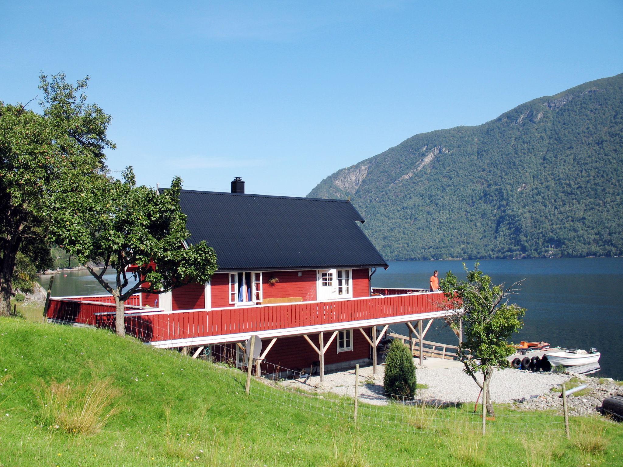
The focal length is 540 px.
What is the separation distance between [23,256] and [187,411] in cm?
2516

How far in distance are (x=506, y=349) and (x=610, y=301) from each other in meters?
63.4

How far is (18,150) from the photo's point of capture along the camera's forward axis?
1941cm

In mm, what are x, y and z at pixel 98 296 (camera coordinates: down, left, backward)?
(2859, 9713, -24688)

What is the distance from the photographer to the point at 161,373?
1367 cm

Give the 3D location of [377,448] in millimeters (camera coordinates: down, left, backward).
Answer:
(4464, -1368, -11266)

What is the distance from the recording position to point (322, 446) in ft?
36.4

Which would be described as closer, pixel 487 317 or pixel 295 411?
pixel 295 411

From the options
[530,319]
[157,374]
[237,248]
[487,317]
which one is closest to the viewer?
[157,374]

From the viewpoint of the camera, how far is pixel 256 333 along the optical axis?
20.7m

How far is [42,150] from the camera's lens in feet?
65.7

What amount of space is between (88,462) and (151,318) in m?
10.6

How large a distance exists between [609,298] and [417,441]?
73.3 m

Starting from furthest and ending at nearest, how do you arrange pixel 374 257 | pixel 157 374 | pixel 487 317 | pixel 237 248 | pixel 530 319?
1. pixel 530 319
2. pixel 374 257
3. pixel 237 248
4. pixel 487 317
5. pixel 157 374

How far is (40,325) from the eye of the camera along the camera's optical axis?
14.3 m

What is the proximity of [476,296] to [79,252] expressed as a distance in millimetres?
12247

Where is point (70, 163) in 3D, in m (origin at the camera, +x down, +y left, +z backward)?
(-2.86, 9.81, -22.05)

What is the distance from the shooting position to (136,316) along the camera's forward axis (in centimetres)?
1809

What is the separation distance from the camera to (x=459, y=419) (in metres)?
16.0

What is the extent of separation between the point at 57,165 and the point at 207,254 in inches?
312

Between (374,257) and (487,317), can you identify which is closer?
(487,317)

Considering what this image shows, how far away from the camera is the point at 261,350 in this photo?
2341cm

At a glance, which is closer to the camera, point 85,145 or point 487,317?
point 487,317
